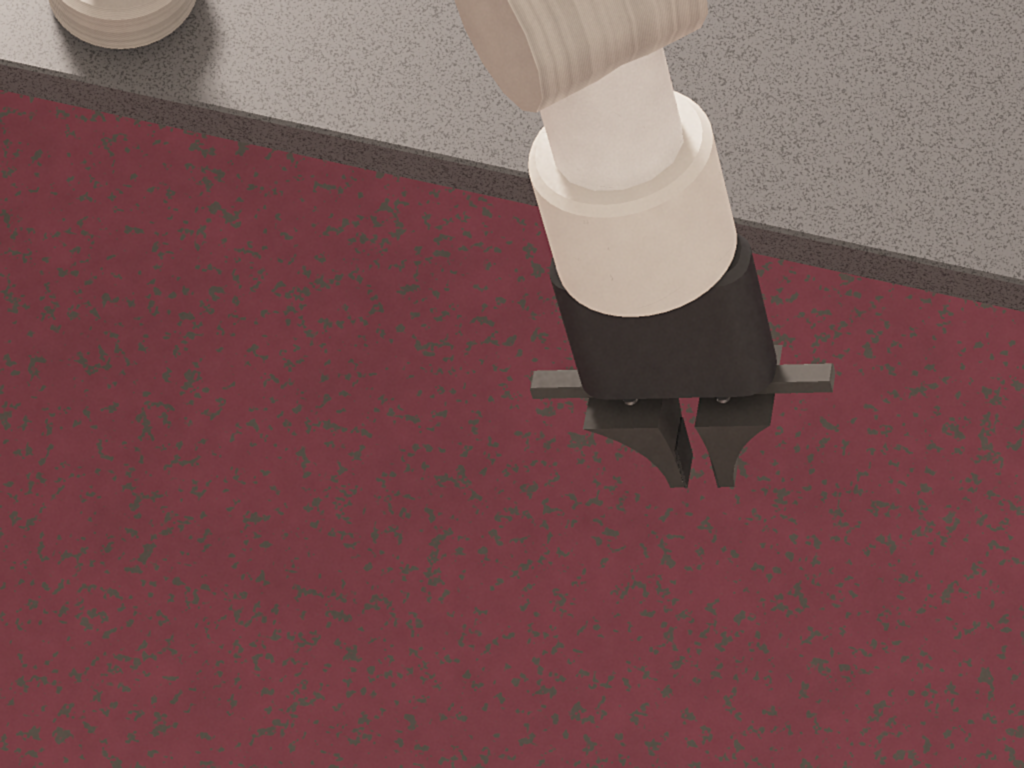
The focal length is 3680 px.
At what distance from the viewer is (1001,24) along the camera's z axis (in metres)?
1.855

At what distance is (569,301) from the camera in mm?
1284

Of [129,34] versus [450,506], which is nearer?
[129,34]

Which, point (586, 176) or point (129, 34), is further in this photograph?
point (129, 34)

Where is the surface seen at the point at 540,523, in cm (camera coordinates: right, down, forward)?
(2.0, 9.9, 260.5)

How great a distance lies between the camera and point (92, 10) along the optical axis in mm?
1807

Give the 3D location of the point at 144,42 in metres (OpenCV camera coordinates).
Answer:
(-0.183, -0.170, 1.830)

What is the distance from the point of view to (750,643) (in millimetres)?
2568

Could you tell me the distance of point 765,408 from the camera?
1.312m

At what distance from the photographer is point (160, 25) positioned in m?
1.824

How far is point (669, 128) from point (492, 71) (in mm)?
63

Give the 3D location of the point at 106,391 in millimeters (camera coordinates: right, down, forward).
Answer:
(-291, 5, 2643)

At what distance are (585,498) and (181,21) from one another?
33.38 inches

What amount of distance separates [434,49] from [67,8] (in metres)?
0.183

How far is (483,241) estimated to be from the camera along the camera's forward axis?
8.872 ft

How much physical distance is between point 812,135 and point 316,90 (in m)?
0.247

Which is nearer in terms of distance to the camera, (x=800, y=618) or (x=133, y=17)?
(x=133, y=17)

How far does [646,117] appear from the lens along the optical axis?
1208 millimetres

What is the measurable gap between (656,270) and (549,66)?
10.6cm

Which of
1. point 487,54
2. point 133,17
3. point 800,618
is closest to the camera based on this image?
point 487,54

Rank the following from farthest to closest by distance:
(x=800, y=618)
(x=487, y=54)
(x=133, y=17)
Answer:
(x=800, y=618) > (x=133, y=17) > (x=487, y=54)

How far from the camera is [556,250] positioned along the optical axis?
4.118 feet

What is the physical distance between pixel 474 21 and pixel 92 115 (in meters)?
1.579
